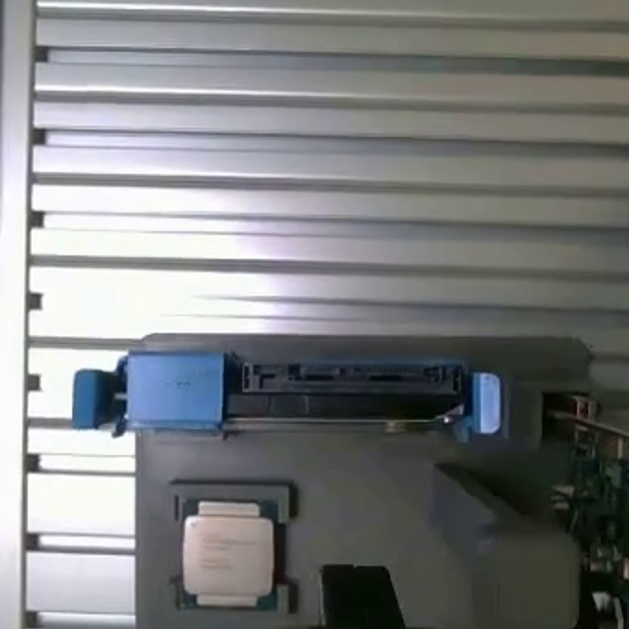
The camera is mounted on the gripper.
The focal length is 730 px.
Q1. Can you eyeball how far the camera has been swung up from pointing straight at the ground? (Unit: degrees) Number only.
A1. 4

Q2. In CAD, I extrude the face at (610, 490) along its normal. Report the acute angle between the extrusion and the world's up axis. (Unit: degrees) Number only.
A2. 82

